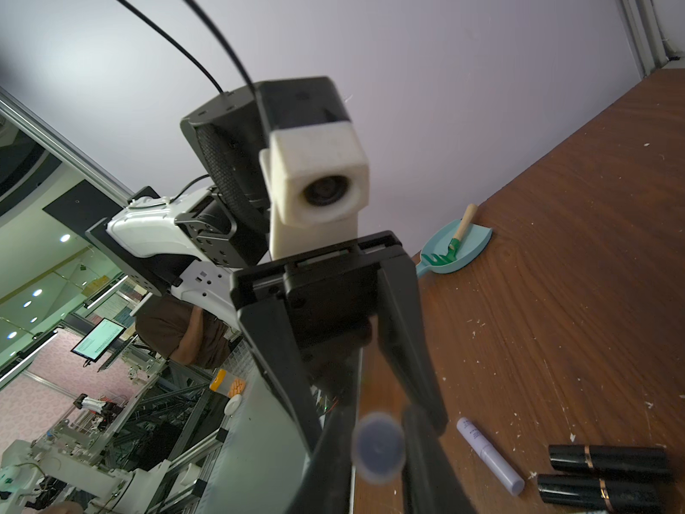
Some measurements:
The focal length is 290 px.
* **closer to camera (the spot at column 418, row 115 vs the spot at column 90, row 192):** spot at column 418, row 115
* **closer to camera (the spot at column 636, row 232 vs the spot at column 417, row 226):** spot at column 636, row 232
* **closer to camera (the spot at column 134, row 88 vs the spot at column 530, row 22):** spot at column 530, row 22
